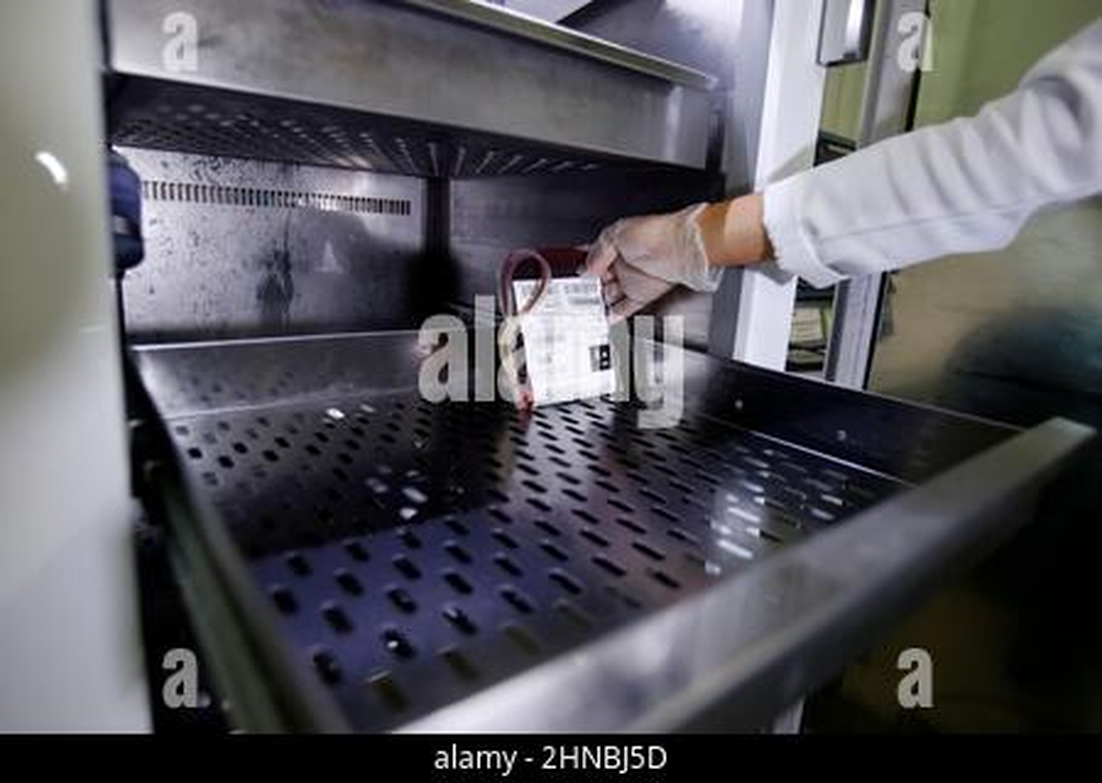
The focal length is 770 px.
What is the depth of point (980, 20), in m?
1.018
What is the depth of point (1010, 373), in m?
1.020
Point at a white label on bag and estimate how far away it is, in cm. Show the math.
Position in the image: (566, 341)
Endpoints: (559, 280), (574, 400)
Size in the image = √((574 − 559)² + (400 − 280)²) = 121 px
Actual size ≈ 10.7 cm
Depth = focal length × actual size ÷ size in the image = 770 × 10.7 ÷ 121 = 68.1 cm
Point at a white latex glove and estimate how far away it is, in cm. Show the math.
Position in the image: (650, 260)
Endpoints: (584, 272), (701, 243)
Size in the image = √((701 − 584)² + (272 − 243)²) = 121 px
Actual size ≈ 11.1 cm
Depth = focal length × actual size ÷ size in the image = 770 × 11.1 ÷ 121 = 70.6 cm
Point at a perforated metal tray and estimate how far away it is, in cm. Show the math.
Position in the image: (537, 527)
Endpoints: (199, 505), (1007, 519)
Size in the image = √((1007 − 199)² + (519 − 505)²) = 808 px
Actual size ≈ 50.8 cm
Depth = focal length × actual size ÷ size in the image = 770 × 50.8 ÷ 808 = 48.4 cm
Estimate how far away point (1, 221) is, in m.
0.385
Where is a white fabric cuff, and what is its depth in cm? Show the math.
Position in the image: (794, 233)
Endpoints: (777, 184), (816, 287)
Size in the image = √((816 − 777)² + (287 − 184)²) = 110 px
Actual size ≈ 9.2 cm
Depth = focal length × actual size ÷ size in the image = 770 × 9.2 ÷ 110 = 64.4 cm
